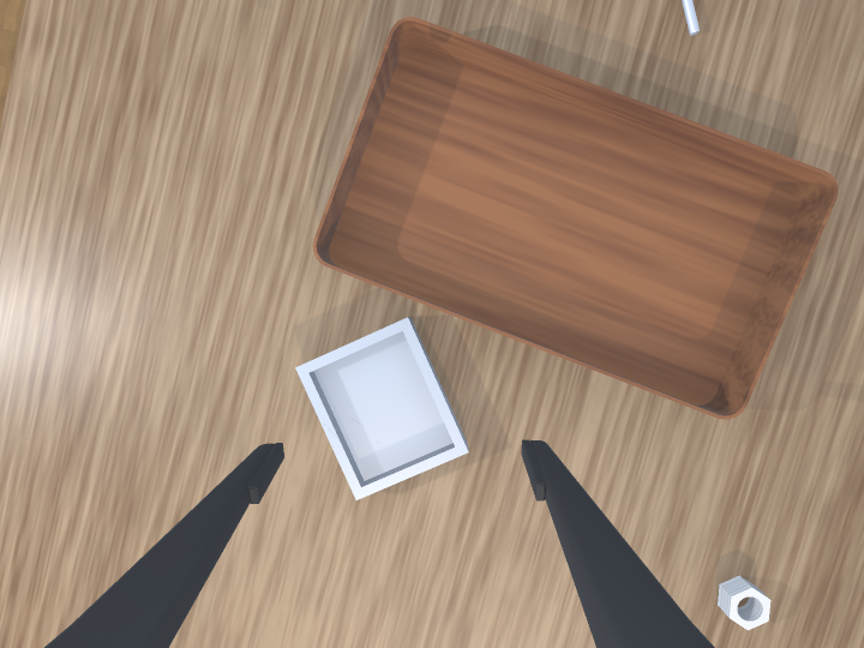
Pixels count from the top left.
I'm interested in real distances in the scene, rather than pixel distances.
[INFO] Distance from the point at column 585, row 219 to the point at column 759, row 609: 8.5 in
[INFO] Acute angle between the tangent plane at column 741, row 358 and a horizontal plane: 90°
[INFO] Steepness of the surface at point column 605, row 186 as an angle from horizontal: 0°
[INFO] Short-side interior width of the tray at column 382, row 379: 2.0 in
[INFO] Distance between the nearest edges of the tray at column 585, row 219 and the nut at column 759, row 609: 3.6 in
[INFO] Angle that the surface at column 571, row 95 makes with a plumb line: 0°
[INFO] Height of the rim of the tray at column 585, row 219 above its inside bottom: 0.9 in
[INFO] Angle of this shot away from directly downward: 4°
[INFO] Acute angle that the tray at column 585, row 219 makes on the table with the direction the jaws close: 22°
